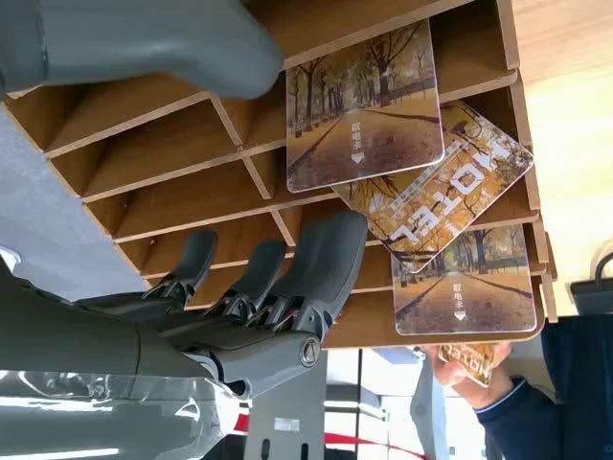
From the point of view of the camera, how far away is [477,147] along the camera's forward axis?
13.8 cm

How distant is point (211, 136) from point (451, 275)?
11.5cm

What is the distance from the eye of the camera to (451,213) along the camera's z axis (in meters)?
0.14

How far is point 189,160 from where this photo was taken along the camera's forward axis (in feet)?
0.55

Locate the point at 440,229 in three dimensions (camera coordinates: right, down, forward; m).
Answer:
(0.045, 0.000, 0.137)

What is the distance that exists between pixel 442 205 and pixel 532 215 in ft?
0.12

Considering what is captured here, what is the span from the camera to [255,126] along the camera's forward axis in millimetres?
162

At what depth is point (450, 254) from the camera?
6.77 inches

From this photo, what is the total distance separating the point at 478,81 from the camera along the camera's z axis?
12.6 cm

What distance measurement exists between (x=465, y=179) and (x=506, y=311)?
0.197 feet

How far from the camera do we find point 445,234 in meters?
0.14

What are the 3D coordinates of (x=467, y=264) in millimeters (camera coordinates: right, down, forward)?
(67, 14, 169)

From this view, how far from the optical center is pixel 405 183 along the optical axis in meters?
0.14

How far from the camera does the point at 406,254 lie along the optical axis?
14.0cm

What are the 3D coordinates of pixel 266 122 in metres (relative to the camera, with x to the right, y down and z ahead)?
(-0.015, -0.042, 0.160)
